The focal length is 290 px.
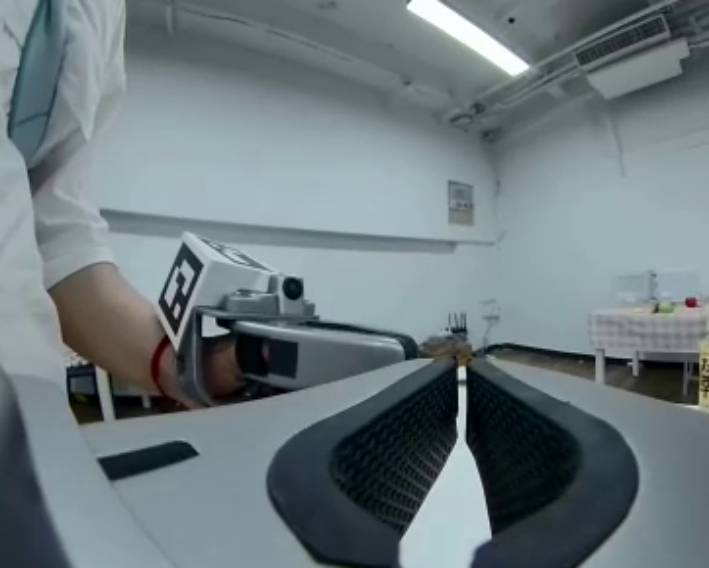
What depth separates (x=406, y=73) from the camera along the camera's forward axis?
8.083 ft

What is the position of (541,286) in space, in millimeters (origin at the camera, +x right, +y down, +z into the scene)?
(2200, 128, 3105)

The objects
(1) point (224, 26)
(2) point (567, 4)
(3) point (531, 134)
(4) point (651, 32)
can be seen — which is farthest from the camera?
(3) point (531, 134)

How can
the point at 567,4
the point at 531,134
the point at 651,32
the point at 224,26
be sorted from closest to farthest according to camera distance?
the point at 651,32 < the point at 567,4 < the point at 224,26 < the point at 531,134

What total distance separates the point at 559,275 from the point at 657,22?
2799mm

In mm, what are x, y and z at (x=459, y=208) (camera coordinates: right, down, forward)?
(1256, -907, 3386)

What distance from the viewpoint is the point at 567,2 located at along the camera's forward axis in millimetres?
1333

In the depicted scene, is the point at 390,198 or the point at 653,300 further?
the point at 390,198

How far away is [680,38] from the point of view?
0.81m

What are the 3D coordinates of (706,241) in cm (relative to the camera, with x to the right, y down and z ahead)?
(295.5, -16.1, 136.4)

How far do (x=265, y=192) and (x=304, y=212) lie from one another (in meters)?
0.38

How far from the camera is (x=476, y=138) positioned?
3435 millimetres

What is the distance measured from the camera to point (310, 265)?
2827 mm

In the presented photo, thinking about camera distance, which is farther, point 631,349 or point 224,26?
point 224,26

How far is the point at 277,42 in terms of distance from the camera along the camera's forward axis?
2.25 m

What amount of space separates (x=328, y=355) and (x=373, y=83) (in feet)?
11.03

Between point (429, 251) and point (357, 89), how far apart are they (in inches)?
78.33

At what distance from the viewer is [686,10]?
66.8cm

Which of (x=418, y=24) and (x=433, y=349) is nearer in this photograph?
(x=418, y=24)

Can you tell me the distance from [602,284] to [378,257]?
7.911ft

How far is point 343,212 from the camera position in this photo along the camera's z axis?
286.5cm

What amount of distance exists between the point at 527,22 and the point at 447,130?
1656 millimetres

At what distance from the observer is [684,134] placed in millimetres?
1325
